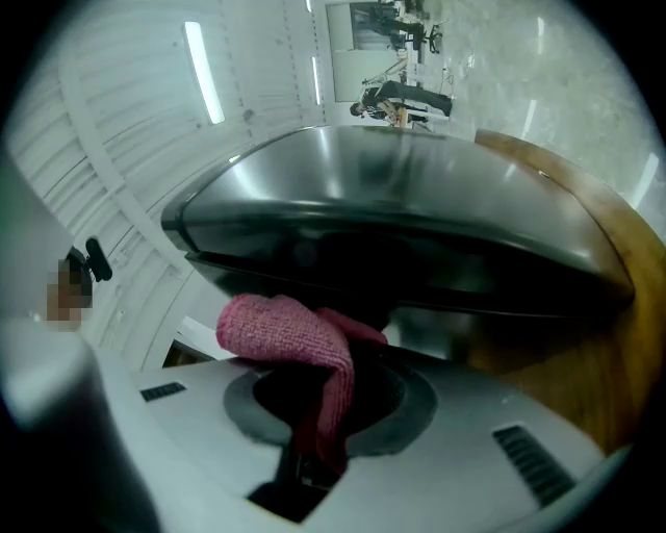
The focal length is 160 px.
Query: Could you estimate how far the spot at (197, 284) is from the camera? A rough figure will do.
Result: around 5 feet
Query: From this vantage point, how far off is the spot at (189, 295)? A rough figure will do.
Result: around 4 feet
Query: Is the spot at (311, 120) less than 5.7 feet away from where the picture was taken? (Y/N)
Result: N
Query: how far is it the spot at (197, 284) to the spot at (311, 120)
A rough figure will do.
Result: around 15 feet
